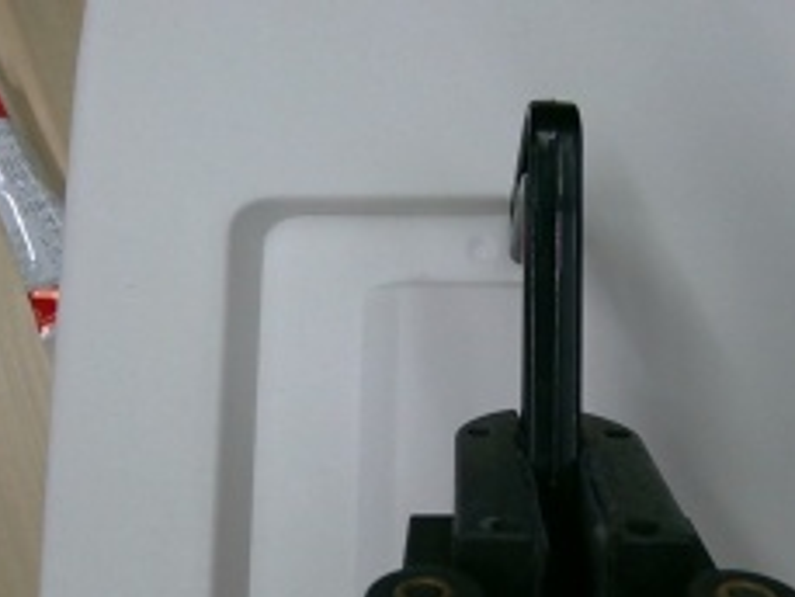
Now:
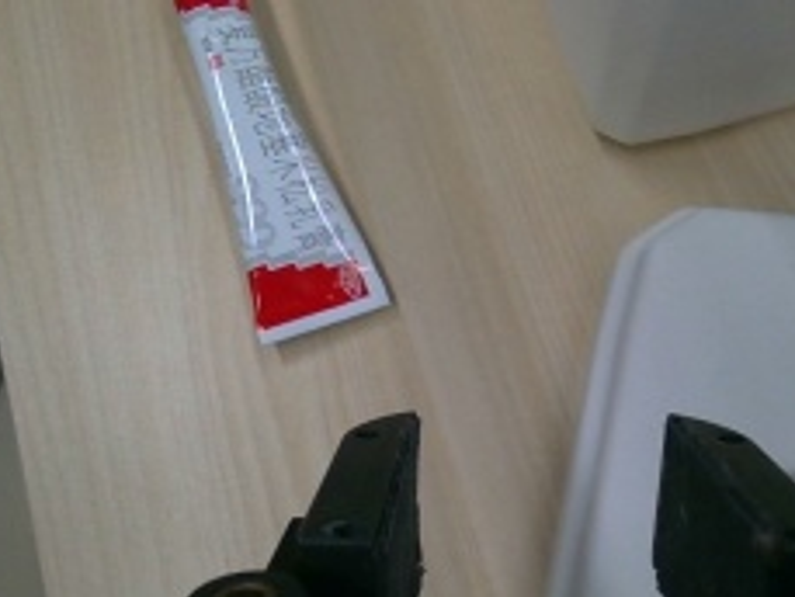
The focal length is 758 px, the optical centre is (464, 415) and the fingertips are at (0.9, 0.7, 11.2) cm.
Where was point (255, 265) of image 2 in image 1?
[33, 286]
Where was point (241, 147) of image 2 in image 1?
[16, 210]
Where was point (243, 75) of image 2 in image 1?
[5, 162]
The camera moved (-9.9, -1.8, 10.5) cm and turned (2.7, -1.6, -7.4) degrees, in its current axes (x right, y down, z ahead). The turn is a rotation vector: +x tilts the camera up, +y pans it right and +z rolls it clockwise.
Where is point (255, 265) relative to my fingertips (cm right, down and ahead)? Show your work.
Same point in image 1: (33, 286)
Lens distortion: small
Without the rotation = (33, 286) rotated by (-2.7, 1.6, 7.4) degrees = (81, 272)
Parallax in x = 81 - 255 = -174 px
Pixels from centre = 81 - 464 = -383 px
Depth = (focal length · move right - pixels from centre · move ahead) / parallax = (758 · (-9.9) - (-383) · 10.5) / (-174) = (-7504.2 - (-4021.5)) / (-174) = -3482.7 / (-174) = 20.0 cm
Right of the camera = (x - centre x) · depth / focal length = (255 - 464) · 20.0 / 758 = -5.5 cm
Down from the camera = (y - centre y) · depth / focal length = (265 - 415) · 20.0 / 758 = -4.0 cm
Offset = (right, down, depth) - fingertips = (-5.5, -4.0, 20.0) - (0.9, 0.7, 11.2) = (-6.4, -4.7, 8.8) cm
If I closed now, would that point be between the fingertips? no
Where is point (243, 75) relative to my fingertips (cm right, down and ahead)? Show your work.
Same point in image 1: (5, 162)
Lens distortion: small
Without the rotation = (5, 162) rotated by (-2.7, 1.6, 7.4) degrees = (73, 151)
Parallax in x = 73 - 243 = -170 px
Pixels from centre = 73 - 464 = -391 px
Depth = (focal length · move right - pixels from centre · move ahead) / parallax = (758 · (-9.9) - (-391) · 10.5) / (-170) = (-7504.2 - (-4105.5)) / (-170) = -3398.7 / (-170) = 20.0 cm
Right of the camera = (x - centre x) · depth / focal length = (243 - 464) · 20.0 / 758 = -5.8 cm
Down from the camera = (y - centre y) · depth / focal length = (75 - 415) · 20.0 / 758 = -9.0 cm
Offset = (right, down, depth) - fingertips = (-5.8, -9.0, 20.0) - (0.9, 0.7, 11.2) = (-6.7, -9.7, 8.8) cm
If I closed now, would that point be between the fingertips? no
